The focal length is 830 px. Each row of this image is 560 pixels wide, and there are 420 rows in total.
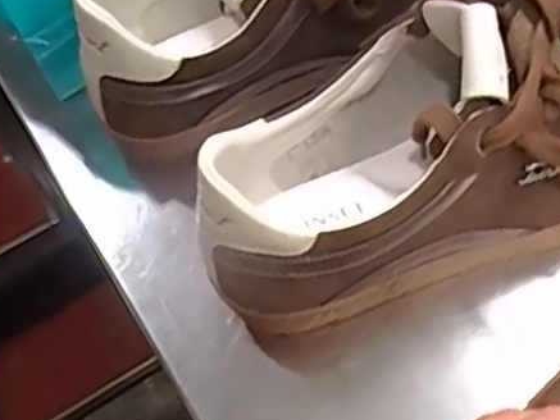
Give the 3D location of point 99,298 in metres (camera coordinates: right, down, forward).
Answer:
(-0.251, 0.124, 1.183)

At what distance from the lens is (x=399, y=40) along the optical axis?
1.151 feet

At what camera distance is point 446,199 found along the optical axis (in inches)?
12.73

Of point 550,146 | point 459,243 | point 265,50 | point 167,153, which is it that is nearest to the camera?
point 550,146

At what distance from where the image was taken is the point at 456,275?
37.3 cm

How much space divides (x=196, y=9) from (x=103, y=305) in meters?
0.809

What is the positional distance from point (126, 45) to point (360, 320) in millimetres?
163

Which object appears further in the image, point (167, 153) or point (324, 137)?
point (167, 153)

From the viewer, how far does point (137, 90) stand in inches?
15.50

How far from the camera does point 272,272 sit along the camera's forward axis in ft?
1.102

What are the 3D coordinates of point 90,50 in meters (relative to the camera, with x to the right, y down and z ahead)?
(-0.086, -0.072, 0.383)

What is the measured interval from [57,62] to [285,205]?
0.509 feet

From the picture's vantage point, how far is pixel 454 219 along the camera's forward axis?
1.094 feet

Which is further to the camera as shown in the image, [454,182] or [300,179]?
[300,179]

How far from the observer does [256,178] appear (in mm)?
376

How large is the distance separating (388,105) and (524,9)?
79 millimetres

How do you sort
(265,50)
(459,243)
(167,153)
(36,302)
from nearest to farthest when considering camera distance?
(459,243) < (265,50) < (167,153) < (36,302)

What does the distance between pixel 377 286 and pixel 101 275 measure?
0.864 m

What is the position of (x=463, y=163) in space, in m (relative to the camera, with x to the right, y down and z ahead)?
(0.070, -0.018, 0.312)

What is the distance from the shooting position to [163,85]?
38.9 cm

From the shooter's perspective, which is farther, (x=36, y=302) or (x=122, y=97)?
(x=36, y=302)

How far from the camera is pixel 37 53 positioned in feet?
1.451

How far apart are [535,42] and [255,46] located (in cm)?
13.0
